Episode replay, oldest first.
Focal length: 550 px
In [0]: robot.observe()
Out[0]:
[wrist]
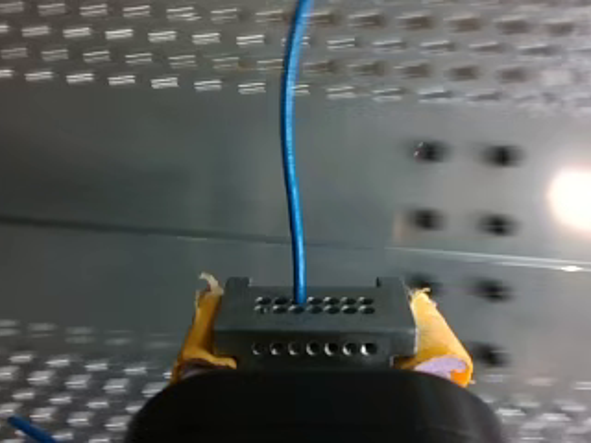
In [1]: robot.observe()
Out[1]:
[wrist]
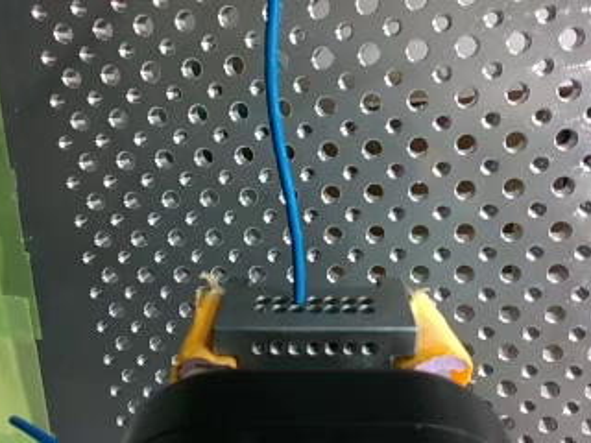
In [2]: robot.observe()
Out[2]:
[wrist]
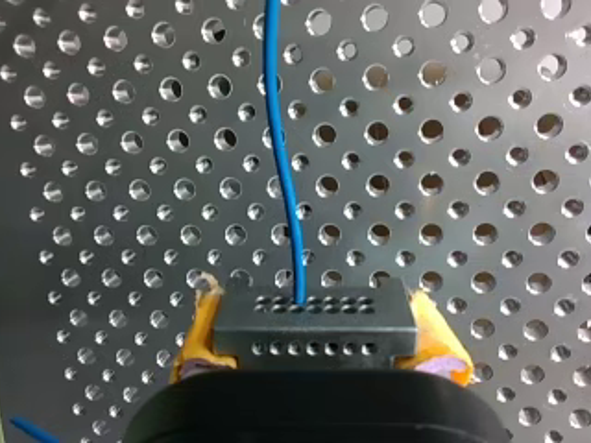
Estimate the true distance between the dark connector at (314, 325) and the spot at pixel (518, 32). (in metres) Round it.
0.14 metres
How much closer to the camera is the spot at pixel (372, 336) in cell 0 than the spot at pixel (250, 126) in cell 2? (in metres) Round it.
0.11 metres
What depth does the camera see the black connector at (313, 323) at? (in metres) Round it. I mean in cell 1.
0.11 metres
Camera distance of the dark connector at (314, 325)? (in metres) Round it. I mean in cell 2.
0.11 metres
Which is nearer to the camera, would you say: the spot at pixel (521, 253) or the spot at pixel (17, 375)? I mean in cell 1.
the spot at pixel (521, 253)
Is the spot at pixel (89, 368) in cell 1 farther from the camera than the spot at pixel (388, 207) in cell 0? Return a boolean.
true
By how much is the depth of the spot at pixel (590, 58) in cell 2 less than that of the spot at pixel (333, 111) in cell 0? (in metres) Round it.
0.06 metres
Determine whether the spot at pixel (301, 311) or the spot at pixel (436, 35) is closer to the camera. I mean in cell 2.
the spot at pixel (301, 311)
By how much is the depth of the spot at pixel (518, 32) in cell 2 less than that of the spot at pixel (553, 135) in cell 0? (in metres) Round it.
0.04 metres
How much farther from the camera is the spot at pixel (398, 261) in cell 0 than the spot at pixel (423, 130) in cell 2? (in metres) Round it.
0.04 metres
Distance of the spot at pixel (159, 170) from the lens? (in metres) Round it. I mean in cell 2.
0.23 metres
